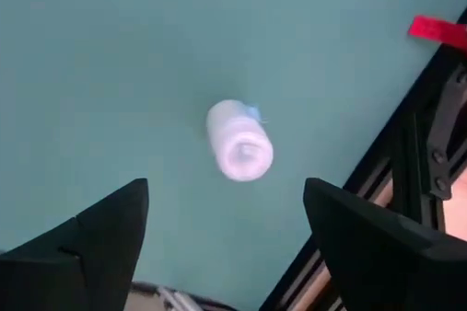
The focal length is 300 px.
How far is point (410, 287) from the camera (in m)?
0.062
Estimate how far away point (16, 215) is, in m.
0.250
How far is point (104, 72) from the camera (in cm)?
20.3
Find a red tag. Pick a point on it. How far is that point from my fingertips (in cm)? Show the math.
Where the fingertips would meet: pixel (234, 195), depth ≈ 10.9 cm
Red tag: pixel (446, 33), depth ≈ 18.8 cm
Forward = object depth − fingertip depth = 18.8 − 10.9 = 7.9 cm
Right of the fingertips ≈ 14.3 cm
Down from the fingertips ≈ -8.9 cm
Total distance = √(forward² + right² + down²) = √(7.9² + 14.3² + (-8.9)²) = 18.6 cm
